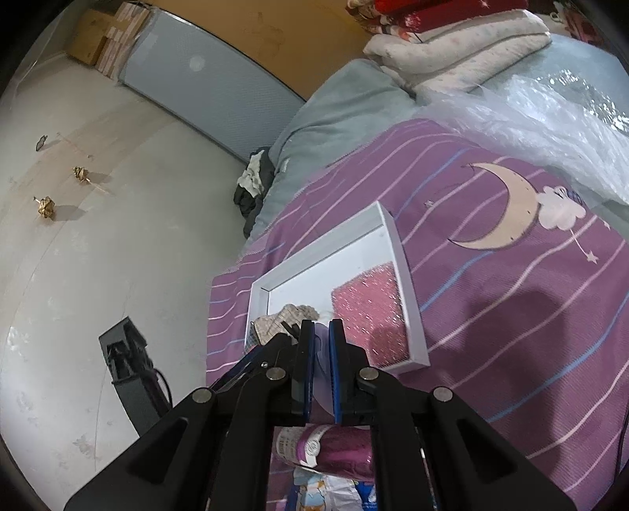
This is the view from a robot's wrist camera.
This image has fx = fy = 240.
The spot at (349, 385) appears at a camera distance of three inches.
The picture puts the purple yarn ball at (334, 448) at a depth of six inches.
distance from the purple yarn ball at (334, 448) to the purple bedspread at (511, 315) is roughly seven inches
